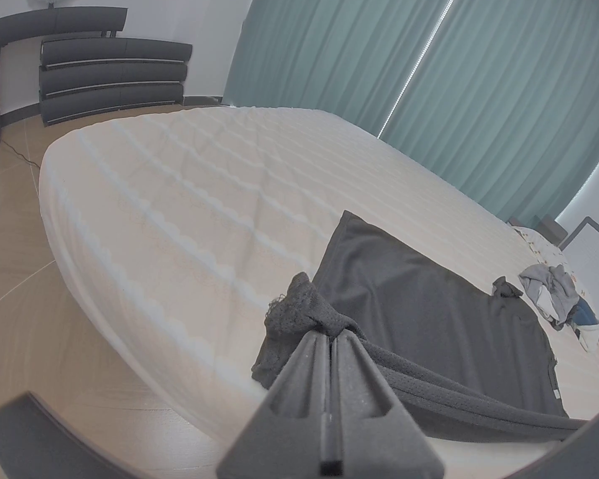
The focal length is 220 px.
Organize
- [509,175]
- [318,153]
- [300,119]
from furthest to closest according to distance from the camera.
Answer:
[509,175] > [300,119] > [318,153]

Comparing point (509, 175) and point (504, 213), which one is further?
point (504, 213)

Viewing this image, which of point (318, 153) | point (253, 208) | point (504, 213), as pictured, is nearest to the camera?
point (253, 208)

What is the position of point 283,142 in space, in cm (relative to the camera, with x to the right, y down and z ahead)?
(-4.8, -26.5, 56.5)

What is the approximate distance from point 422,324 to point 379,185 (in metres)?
0.43

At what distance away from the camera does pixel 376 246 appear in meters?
0.35

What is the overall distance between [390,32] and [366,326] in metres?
1.90

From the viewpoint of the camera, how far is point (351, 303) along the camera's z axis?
25.0cm

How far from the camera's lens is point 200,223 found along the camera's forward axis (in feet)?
0.87

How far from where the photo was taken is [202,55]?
58.24 inches

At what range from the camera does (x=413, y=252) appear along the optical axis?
380 millimetres

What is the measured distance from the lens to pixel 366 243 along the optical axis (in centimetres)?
34.8

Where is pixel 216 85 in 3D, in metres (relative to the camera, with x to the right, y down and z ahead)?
(-0.886, -1.529, 1.846)

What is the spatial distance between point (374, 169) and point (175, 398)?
0.76 m

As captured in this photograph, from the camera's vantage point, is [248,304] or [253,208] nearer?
[248,304]

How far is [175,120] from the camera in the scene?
0.42 meters

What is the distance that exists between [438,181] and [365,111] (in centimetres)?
87.6

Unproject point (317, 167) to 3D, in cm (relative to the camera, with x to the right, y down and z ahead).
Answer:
(4.3, -17.6, 51.6)

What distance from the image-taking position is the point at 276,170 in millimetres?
430

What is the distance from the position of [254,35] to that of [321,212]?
2194 millimetres

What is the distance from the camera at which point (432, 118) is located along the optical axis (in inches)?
50.08

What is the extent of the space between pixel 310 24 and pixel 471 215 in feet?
6.13

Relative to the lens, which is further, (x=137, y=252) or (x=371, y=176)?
(x=371, y=176)
